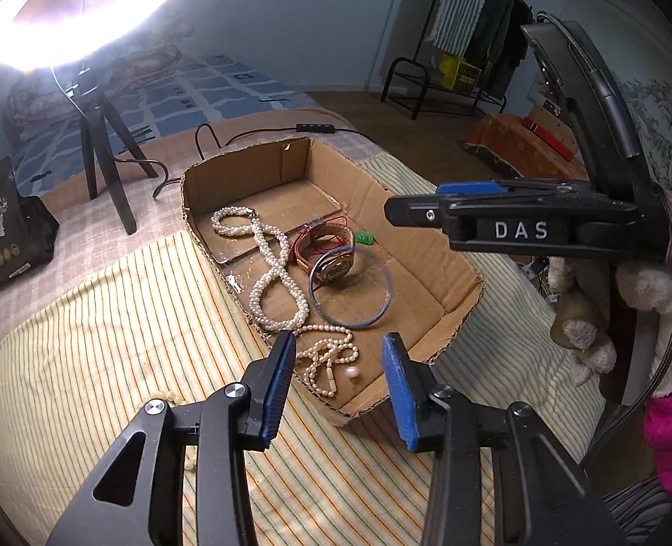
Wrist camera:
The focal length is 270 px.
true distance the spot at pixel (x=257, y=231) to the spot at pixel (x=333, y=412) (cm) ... 17.6
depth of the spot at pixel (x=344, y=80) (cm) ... 161.7
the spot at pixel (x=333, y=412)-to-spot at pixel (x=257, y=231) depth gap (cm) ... 11.2
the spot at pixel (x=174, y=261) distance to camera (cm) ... 23.5
